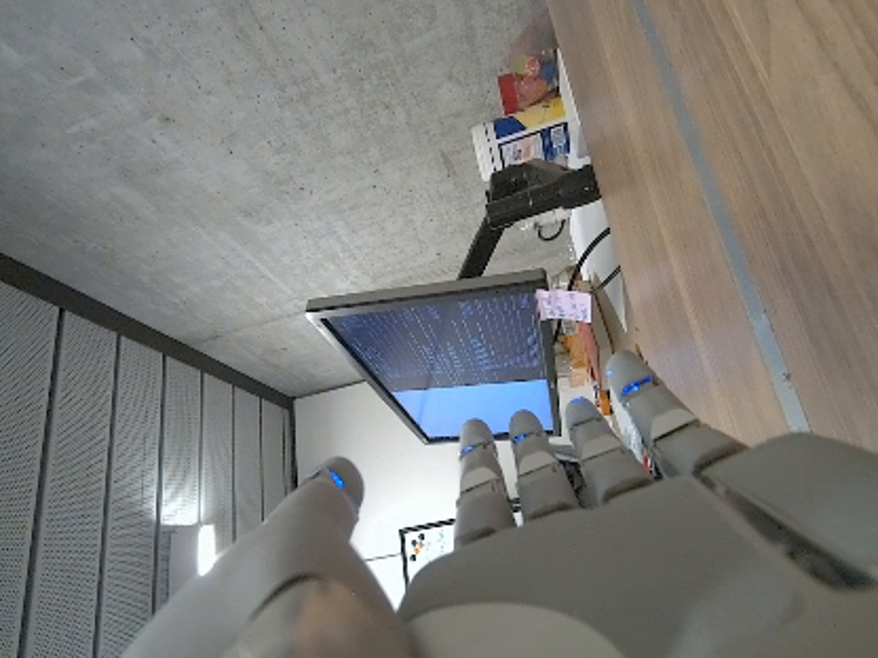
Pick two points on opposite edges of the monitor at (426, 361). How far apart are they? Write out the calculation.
Real size ≈ 35.4 cm
Edge pixels: (358, 368), (549, 351)
Size in pixels = √((549 - 358)² + (368 - 351)²) = 192 px
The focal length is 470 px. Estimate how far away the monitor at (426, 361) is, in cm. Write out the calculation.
Distance from the camera = focal length × real size / size in pixels = 470 × 35.4 / 192 = 86.7 cm
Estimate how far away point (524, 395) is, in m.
0.965
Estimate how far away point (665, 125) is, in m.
0.316
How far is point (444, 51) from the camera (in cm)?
102.0
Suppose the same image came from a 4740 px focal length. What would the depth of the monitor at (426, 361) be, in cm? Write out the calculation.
Distance from the camera = focal length × real size / size in pixels = 4740 × 35.4 / 192 = 873.9 cm
